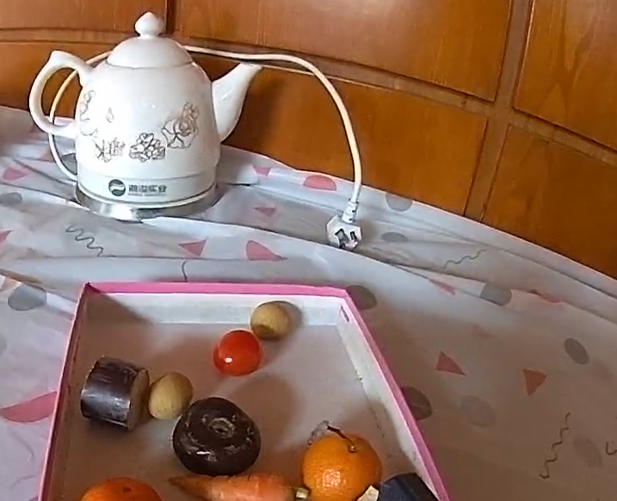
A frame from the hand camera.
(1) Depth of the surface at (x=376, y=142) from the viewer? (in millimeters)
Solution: About 578 mm
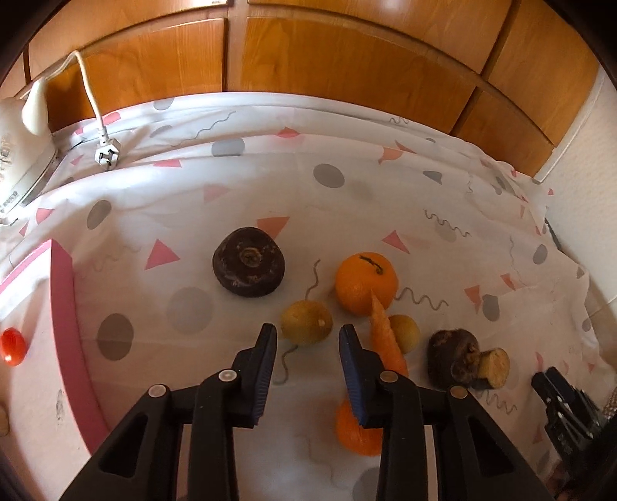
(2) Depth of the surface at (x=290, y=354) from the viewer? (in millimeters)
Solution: About 128 mm
